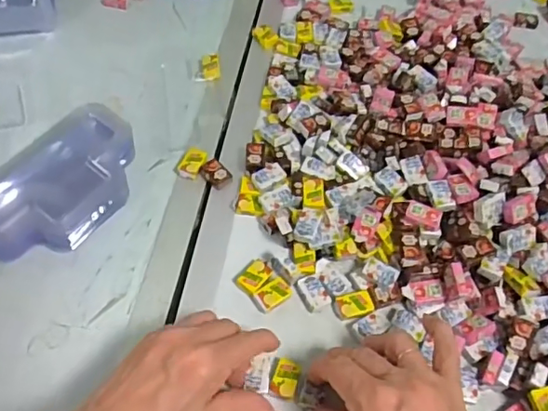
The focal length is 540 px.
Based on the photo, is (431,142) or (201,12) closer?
(431,142)

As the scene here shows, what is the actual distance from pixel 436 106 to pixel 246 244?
0.203 meters

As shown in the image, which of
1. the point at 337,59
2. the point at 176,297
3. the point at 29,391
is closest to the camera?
the point at 29,391

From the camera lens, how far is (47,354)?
1.225 ft

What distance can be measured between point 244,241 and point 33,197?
0.534 feet

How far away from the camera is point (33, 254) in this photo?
0.413 m

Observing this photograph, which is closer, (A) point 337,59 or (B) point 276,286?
(B) point 276,286

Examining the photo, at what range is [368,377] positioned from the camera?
0.309m

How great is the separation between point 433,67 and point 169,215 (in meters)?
0.284

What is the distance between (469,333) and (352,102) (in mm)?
221

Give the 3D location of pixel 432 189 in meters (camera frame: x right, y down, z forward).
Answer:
(0.126, -0.013, 0.434)

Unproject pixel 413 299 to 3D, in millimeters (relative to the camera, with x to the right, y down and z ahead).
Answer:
(102, 69, 401)

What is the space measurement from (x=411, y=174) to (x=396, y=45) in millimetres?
154

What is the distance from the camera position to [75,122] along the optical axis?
435 millimetres

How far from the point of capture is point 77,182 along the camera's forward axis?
0.417 meters

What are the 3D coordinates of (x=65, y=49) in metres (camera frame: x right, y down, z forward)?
(-0.206, -0.154, 0.534)

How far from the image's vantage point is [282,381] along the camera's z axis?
0.367 m

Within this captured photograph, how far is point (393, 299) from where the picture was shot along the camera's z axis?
40.9cm

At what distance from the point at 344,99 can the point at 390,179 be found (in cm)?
9.3

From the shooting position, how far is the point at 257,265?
16.33 inches

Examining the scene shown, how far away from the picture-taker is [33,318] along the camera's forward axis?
38.7 cm

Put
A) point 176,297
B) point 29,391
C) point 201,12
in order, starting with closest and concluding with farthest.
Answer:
1. point 29,391
2. point 176,297
3. point 201,12

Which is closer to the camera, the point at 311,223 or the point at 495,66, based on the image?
the point at 311,223
